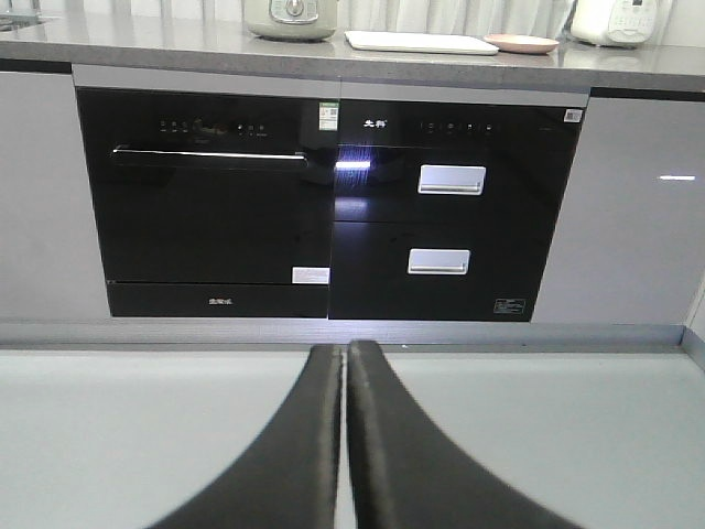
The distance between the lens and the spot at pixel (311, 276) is 147 centimetres.
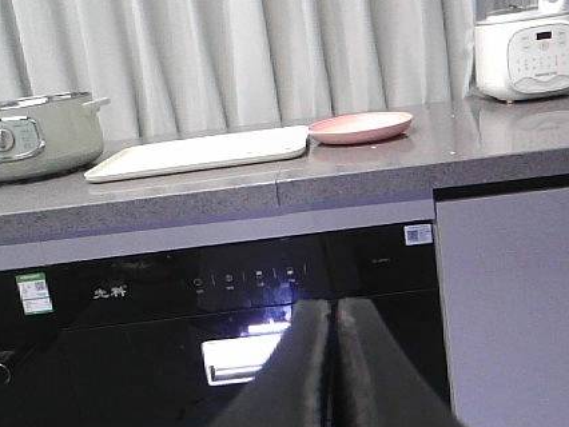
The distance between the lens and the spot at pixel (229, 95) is 160 centimetres.
